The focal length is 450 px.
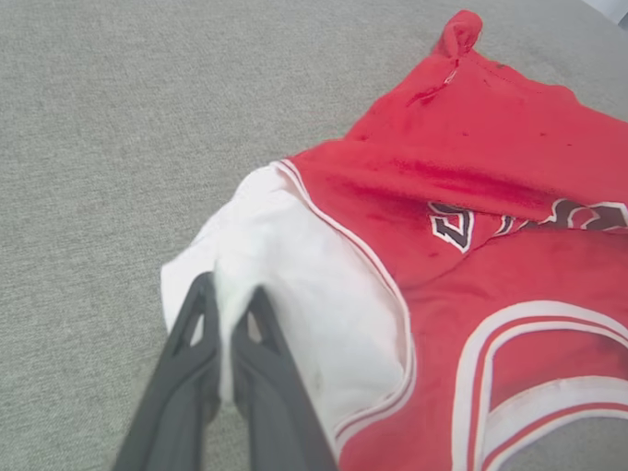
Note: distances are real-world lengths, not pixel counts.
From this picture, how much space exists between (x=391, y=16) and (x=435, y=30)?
41mm

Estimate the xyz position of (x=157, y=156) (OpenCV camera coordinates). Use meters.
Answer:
(-0.086, -0.045, 0.242)

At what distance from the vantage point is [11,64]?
10.09 inches

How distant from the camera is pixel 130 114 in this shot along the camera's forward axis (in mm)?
254

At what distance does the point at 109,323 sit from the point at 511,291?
0.209 metres

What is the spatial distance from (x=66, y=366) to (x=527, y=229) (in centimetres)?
26.2

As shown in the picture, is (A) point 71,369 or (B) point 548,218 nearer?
(A) point 71,369

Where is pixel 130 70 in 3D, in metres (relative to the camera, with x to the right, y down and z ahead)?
(-0.117, -0.107, 0.279)

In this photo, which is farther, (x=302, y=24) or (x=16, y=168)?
(x=302, y=24)

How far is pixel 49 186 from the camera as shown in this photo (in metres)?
0.212

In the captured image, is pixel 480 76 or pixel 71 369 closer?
pixel 71 369

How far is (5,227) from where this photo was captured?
193mm

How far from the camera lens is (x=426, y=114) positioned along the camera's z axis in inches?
12.54

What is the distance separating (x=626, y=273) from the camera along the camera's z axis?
296mm

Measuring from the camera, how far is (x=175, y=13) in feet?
1.103

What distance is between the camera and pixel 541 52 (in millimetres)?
454

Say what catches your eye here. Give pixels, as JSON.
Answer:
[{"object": "white sleeve", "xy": [304, 303]}]

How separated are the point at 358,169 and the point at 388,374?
12.9cm
